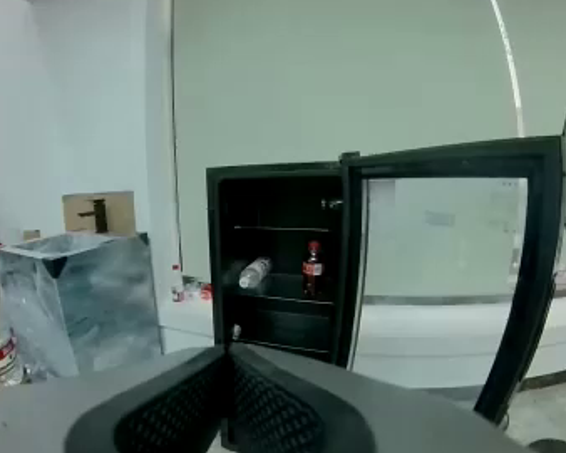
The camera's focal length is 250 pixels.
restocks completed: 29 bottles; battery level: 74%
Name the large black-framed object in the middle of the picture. It is a small fridge.
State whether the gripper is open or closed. The gripper looks closed, with its fingers meeting at the tips.
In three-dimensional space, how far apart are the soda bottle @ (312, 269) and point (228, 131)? 33.5 in
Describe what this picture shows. A gripper points toward a small black fridge standing open with bottles on its shelves, in front of a pale wall panel, with a plastic-covered bin to the left.
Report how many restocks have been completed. 29 bottles
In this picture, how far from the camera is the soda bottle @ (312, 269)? 31.4 in
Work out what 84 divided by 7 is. 12
